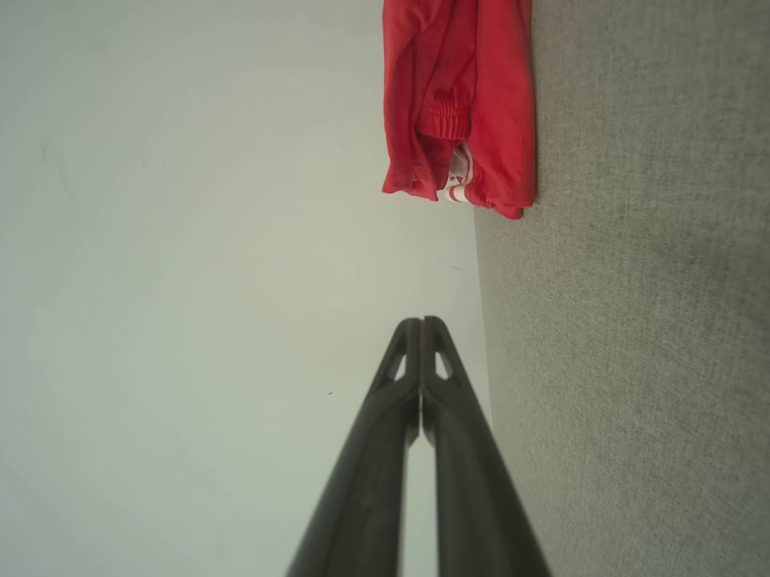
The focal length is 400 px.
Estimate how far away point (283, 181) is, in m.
0.48
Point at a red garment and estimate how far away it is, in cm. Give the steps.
Position in the image: (458, 77)
Opposite edges: (384, 109), (532, 109)
Size in pixels = 532 − 384 = 148 px
Physical size ≈ 7.2 cm
Depth = focal length × physical size / size in pixels = 400 × 7.2 / 148 = 19.5 cm
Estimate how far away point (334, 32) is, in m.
0.42
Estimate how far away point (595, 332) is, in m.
0.17
